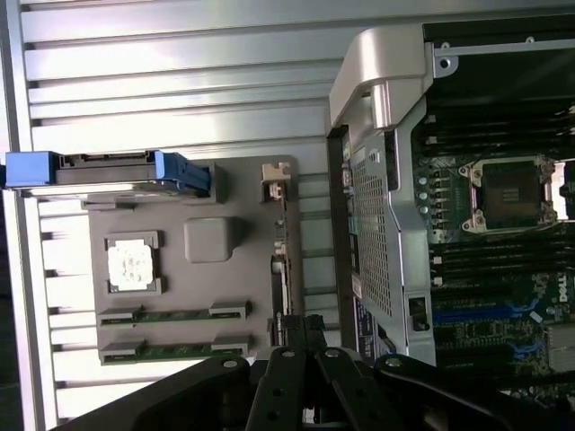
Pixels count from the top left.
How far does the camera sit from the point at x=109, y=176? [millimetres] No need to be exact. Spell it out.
Two hundred sixteen millimetres
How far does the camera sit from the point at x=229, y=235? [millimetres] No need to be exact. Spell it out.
Two hundred thirty-one millimetres
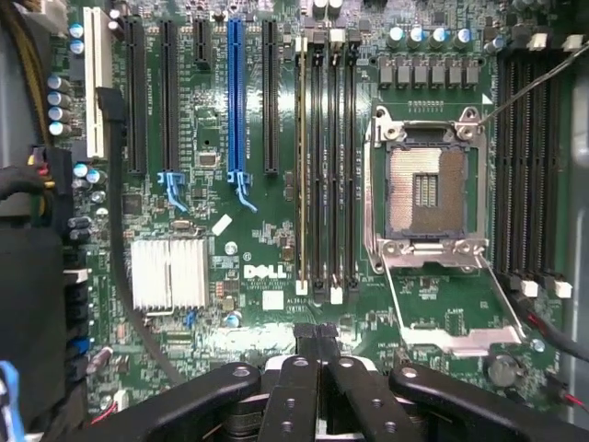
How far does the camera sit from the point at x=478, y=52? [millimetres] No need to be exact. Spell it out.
Two hundred twenty-two millimetres
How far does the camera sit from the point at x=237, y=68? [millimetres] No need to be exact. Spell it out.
Two hundred fourteen millimetres
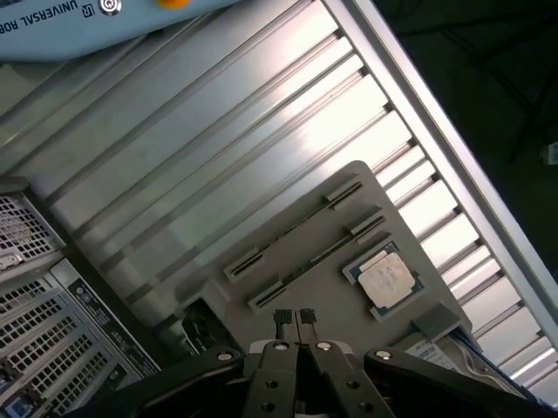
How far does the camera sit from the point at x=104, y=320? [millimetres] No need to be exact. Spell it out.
Three hundred eleven millimetres
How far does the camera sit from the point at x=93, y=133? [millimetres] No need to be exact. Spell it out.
Three hundred eight millimetres
